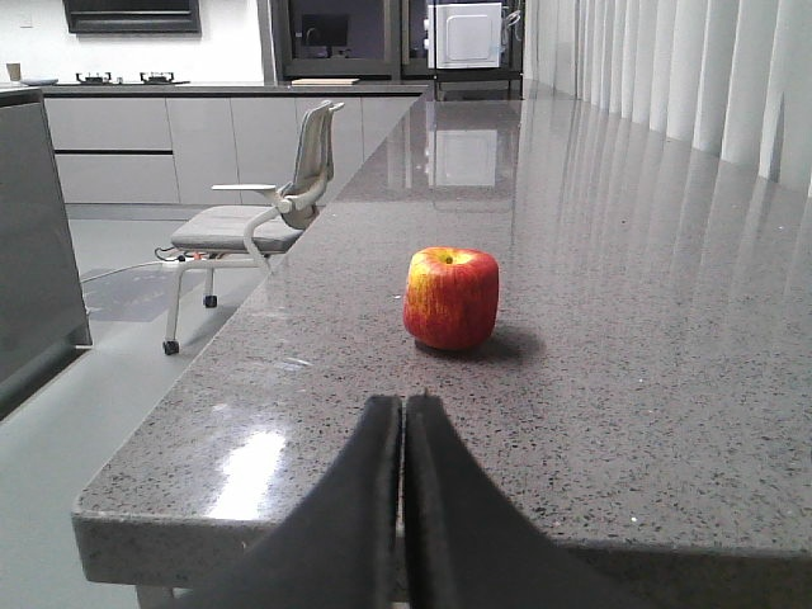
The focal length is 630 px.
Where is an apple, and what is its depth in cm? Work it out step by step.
Pixel: (451, 298)
Edges: (445, 351), (456, 247)
Span in pixels = sqrt((456 - 445)^2 + (351 - 247)^2) = 105 px
Physical span: about 7.5 cm
Depth = focal length * physical span / span in pixels = 630 * 7.5 / 105 = 45.0 cm
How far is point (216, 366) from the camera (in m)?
0.433
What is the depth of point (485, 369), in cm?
42.0
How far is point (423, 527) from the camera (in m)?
0.082
